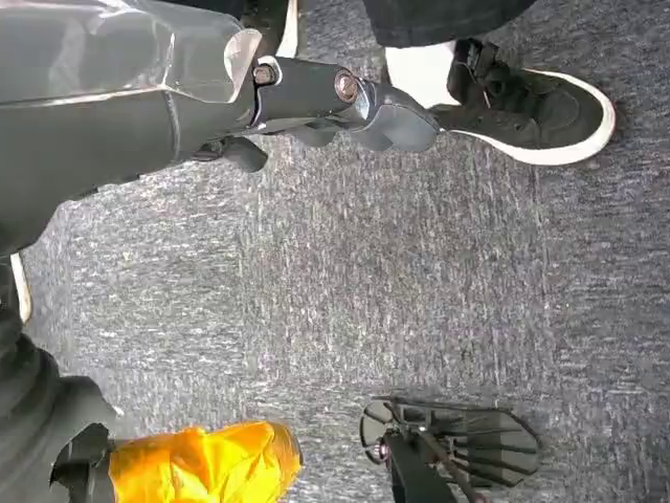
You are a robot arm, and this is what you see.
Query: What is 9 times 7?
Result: 63.
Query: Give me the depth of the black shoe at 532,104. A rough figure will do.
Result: 50 cm
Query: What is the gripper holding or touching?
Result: The dark gripper at the lower left seems to be touching a shiny orange-yellow item.
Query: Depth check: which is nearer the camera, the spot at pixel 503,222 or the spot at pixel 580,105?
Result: the spot at pixel 580,105
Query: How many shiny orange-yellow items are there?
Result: Just one.
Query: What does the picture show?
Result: A view down at a grey carpeted floor, with dark robotic hand parts, a shiny orange-yellow item, and a person's black shoe with a white sole.
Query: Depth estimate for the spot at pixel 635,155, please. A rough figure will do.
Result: 51 cm
